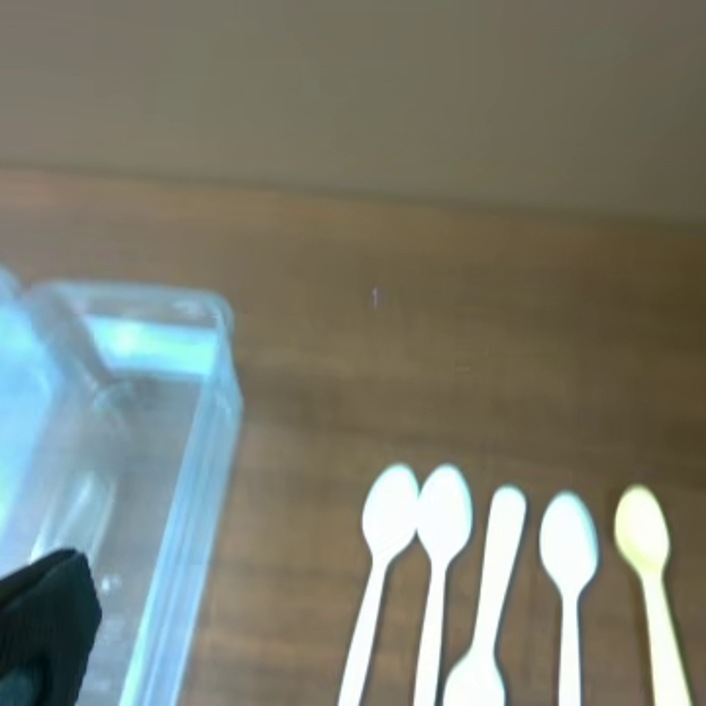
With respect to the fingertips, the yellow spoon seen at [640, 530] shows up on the right side of the frame.
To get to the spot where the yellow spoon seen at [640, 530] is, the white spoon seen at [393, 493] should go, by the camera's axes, 16.1 cm to the right, 2.1 cm down and 1.7 cm back.
